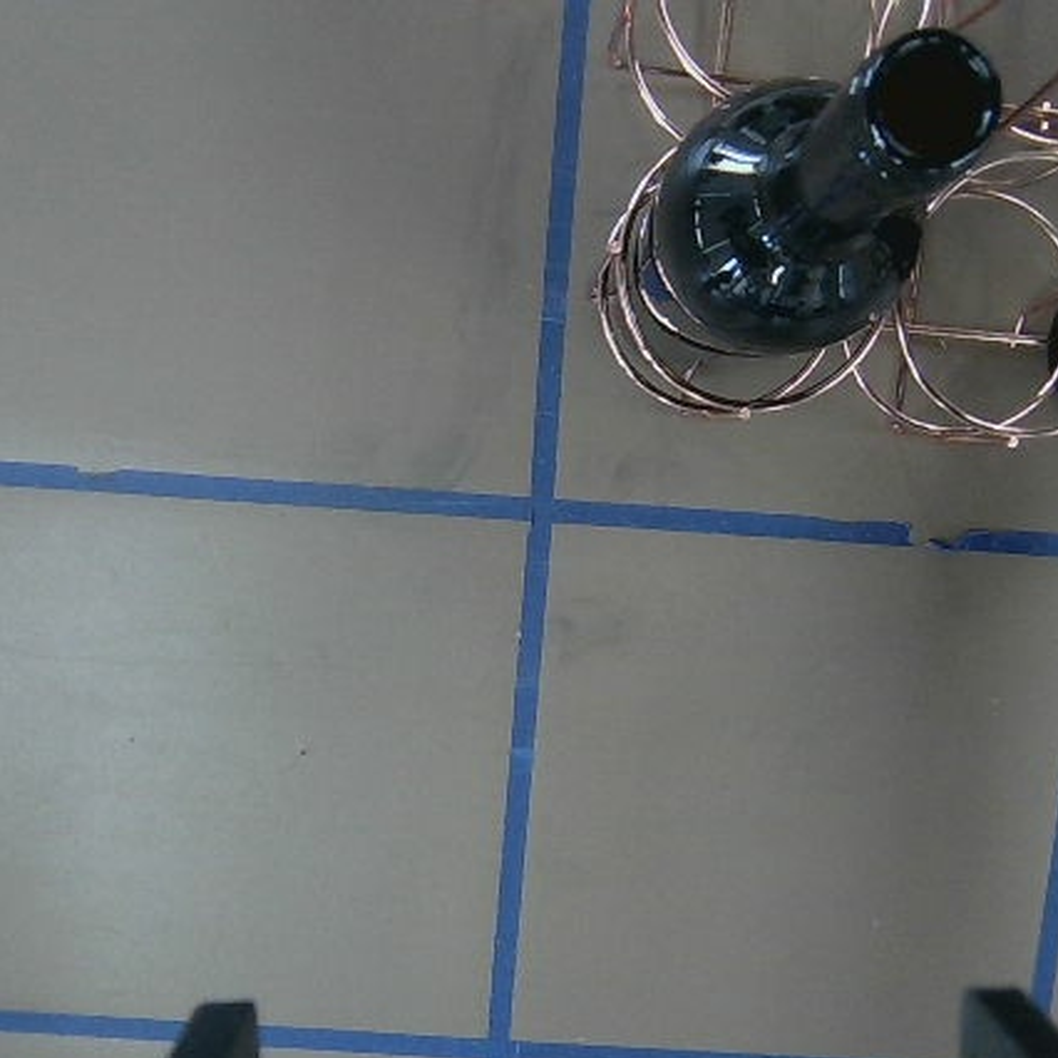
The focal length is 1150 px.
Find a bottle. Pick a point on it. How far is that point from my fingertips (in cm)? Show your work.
Where the fingertips would meet: at (604, 1020), depth ≈ 16.0 cm
Bottle: at (791, 204), depth ≈ 26.9 cm
Ahead = object depth − fingertip depth = 26.9 − 16.0 = 10.9 cm
Right of the fingertips ≈ 5.1 cm
Down from the fingertips ≈ -15.0 cm
Straight-line distance = √(ahead² + right² + down²) = √(10.9² + 5.1² + (-15.0)²) = 19.2 cm
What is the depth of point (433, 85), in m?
0.449
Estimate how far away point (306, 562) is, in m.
0.475
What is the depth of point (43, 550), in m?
0.473
